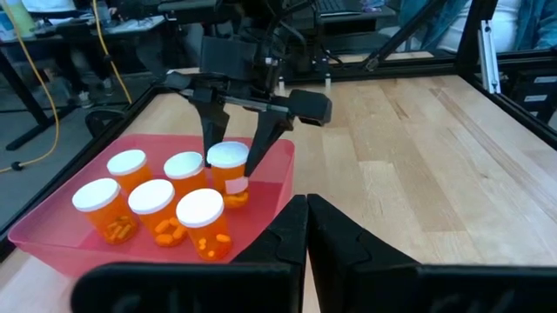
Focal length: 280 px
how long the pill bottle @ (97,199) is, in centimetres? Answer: 7.7 centimetres.
